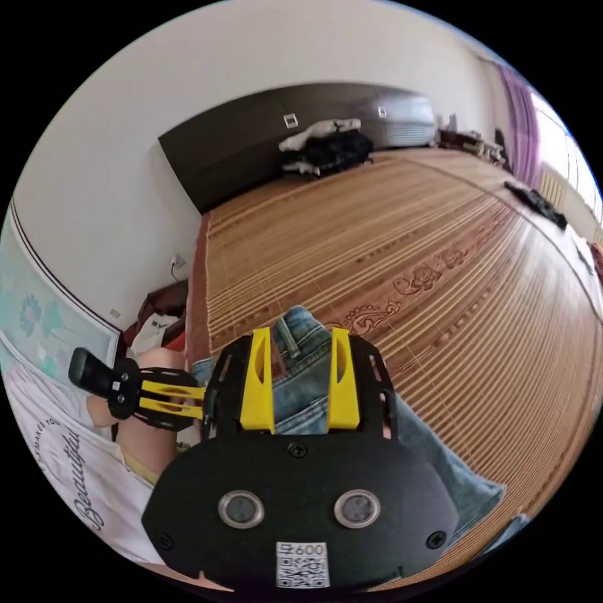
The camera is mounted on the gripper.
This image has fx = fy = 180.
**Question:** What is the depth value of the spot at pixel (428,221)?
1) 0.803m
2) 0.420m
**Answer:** 2) 0.420m

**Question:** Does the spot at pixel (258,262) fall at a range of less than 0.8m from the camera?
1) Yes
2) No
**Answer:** 1) Yes

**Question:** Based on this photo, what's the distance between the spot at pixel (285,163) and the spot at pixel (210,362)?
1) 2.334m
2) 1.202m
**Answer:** 2) 1.202m

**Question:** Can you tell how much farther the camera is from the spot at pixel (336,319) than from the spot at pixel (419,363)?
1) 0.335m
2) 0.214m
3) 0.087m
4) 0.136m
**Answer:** 3) 0.087m

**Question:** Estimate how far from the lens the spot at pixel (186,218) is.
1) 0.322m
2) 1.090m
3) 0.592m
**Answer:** 2) 1.090m

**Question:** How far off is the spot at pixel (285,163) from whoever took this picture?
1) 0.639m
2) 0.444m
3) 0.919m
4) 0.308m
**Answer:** 3) 0.919m

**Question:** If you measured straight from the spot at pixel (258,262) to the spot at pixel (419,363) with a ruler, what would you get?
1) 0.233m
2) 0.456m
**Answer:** 2) 0.456m

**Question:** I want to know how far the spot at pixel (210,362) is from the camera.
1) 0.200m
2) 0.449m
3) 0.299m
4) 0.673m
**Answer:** 3) 0.299m

